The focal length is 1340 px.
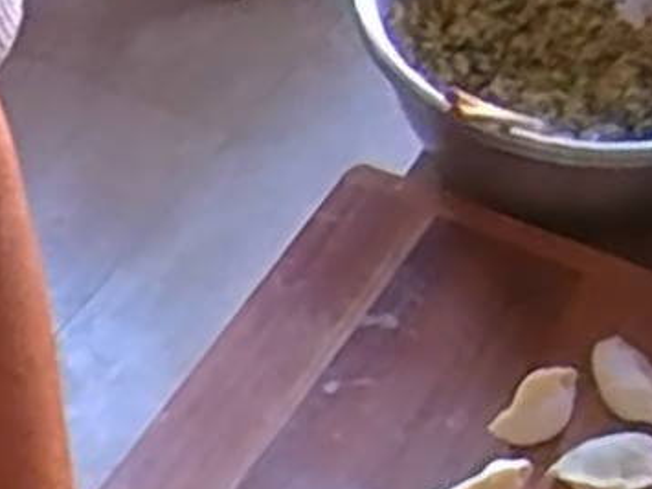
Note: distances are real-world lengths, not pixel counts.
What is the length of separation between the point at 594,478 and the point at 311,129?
3.393ft

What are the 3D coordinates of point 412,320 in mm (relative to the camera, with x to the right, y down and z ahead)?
(44, 38, 680)

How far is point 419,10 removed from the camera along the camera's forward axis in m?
0.827

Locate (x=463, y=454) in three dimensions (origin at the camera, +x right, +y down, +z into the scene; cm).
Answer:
(6.4, 9.8, 62.9)

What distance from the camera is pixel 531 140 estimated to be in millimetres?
662

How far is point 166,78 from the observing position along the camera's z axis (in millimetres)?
1747

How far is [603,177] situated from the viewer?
72.1 centimetres

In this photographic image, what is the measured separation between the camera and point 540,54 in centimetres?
83.9

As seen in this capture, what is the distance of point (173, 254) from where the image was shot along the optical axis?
62.62 inches

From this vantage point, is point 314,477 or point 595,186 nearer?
point 314,477

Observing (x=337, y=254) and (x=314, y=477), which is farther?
(x=337, y=254)

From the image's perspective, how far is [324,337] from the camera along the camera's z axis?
0.672 m

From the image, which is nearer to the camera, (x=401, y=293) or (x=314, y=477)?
(x=314, y=477)

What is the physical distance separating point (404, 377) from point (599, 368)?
95mm

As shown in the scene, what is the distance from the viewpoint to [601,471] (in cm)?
60.2

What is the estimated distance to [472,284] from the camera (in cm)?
69.3

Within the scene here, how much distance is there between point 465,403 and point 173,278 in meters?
0.971

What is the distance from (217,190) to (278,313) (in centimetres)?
93.7

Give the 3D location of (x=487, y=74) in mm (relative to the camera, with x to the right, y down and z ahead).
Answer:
(101, -106, 829)

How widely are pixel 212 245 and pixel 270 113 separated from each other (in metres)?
0.184

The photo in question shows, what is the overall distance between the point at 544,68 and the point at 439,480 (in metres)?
0.317
